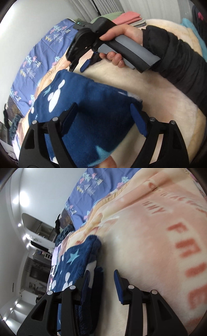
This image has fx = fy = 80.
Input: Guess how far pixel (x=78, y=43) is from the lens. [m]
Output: 0.142 meters
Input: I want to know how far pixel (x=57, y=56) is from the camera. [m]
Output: 0.852 meters
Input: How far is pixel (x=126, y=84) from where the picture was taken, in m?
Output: 0.191 meters
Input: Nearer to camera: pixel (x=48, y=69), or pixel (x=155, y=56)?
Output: pixel (x=155, y=56)
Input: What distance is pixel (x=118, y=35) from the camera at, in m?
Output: 0.145 meters
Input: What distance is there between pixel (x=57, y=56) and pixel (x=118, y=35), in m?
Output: 0.962 meters
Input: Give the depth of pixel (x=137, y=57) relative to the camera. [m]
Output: 0.132 meters
